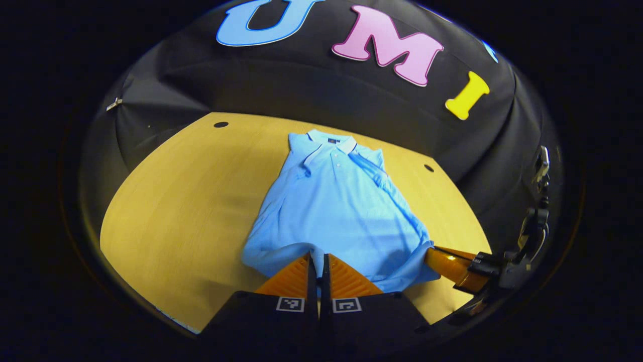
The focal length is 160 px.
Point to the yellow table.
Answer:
(181, 201)

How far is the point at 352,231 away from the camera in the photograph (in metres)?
0.261

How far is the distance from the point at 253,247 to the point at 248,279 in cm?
5.3

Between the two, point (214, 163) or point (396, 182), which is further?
point (396, 182)

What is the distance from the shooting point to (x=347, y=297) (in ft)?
0.227

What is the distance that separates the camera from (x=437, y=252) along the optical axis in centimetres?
16.3

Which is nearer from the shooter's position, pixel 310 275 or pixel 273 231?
pixel 310 275

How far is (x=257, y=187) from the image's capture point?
289 mm

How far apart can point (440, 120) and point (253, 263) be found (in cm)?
79.2

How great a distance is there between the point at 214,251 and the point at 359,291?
0.678 ft

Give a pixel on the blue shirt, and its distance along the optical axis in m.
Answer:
(337, 211), 0.287 m

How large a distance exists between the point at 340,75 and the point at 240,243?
21.34 inches

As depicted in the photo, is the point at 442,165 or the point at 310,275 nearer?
the point at 310,275

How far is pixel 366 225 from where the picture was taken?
0.276 meters

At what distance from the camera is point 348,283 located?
0.087m

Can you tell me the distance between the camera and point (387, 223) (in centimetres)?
28.8

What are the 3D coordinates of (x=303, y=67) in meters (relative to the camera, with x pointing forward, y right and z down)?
(0.363, -0.064, -0.399)

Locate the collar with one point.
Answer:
[323, 139]

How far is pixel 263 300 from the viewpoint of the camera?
0.189 feet

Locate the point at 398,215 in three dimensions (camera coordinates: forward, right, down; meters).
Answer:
(0.309, 0.153, 0.073)
